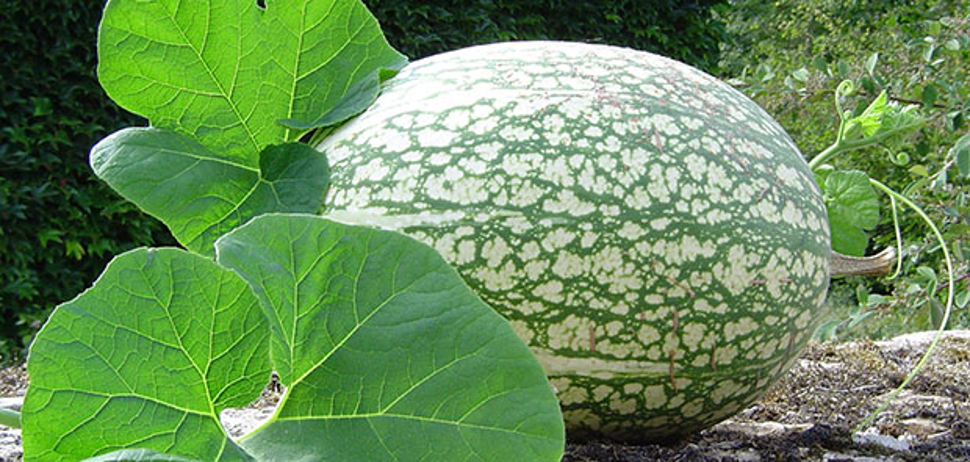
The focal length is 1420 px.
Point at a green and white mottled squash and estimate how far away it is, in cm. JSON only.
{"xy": [601, 221], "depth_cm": 70.4}
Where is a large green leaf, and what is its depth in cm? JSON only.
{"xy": [207, 182], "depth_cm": 72.8}
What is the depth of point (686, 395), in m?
0.745
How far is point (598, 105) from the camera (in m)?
0.735
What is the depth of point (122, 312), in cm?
54.5
